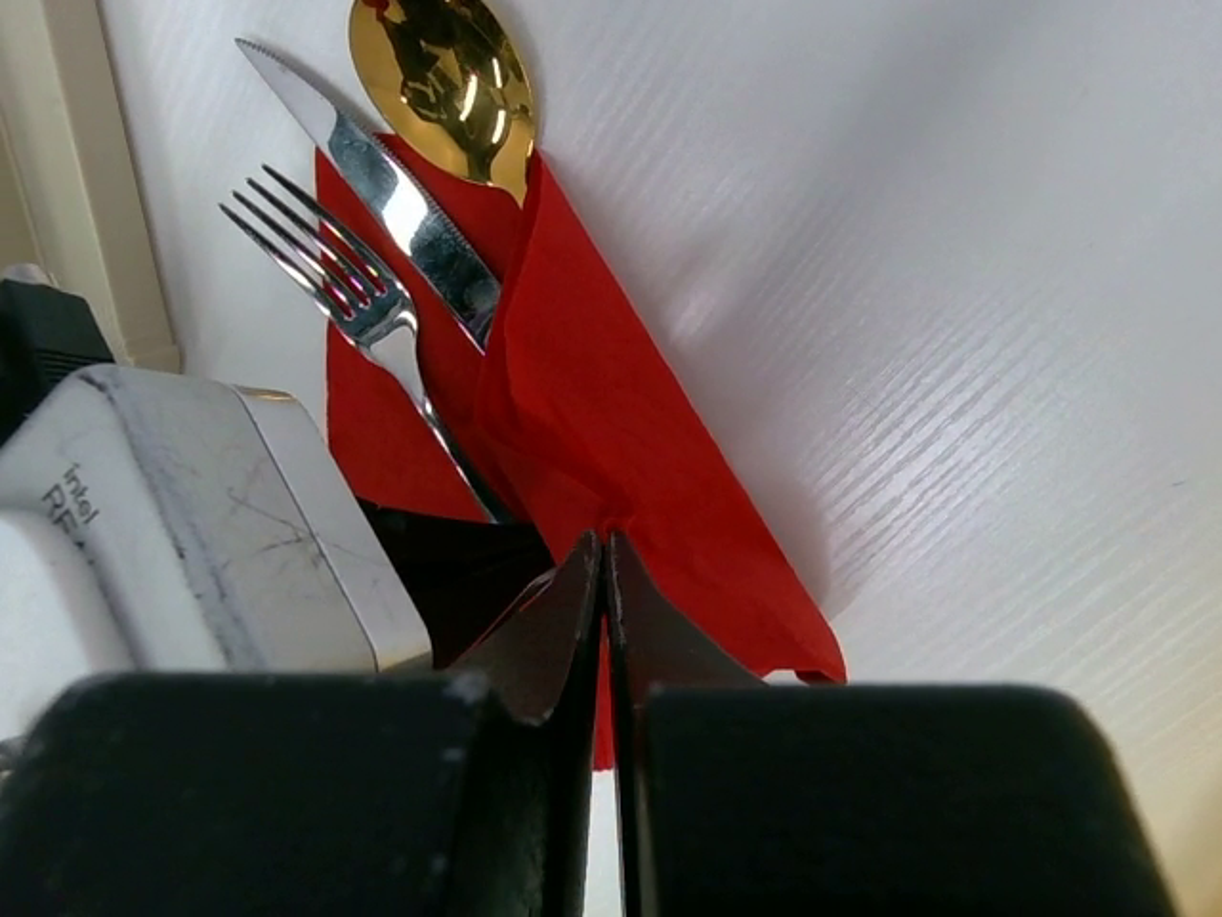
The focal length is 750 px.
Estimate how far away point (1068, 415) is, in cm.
19.3
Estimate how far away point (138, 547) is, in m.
0.065
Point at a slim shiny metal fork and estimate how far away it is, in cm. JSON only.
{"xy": [354, 285], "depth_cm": 22.4}
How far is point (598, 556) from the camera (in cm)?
13.1
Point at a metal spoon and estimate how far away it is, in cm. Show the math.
Pixel: (440, 67)
Opposite edges: (375, 103), (531, 103)
Apparent size = 531 - 375 = 156 px
Real size: about 3.9 cm
Depth = focal length * real size / apparent size = 750 * 3.9 / 156 = 18.8 cm
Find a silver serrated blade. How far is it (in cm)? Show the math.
Pixel: (417, 224)
Opposite edges: (286, 61), (491, 317)
Apparent size = sqrt((491 - 286)^2 + (317 - 61)^2) = 328 px
Real size: about 9.1 cm
Depth = focal length * real size / apparent size = 750 * 9.1 / 328 = 20.8 cm
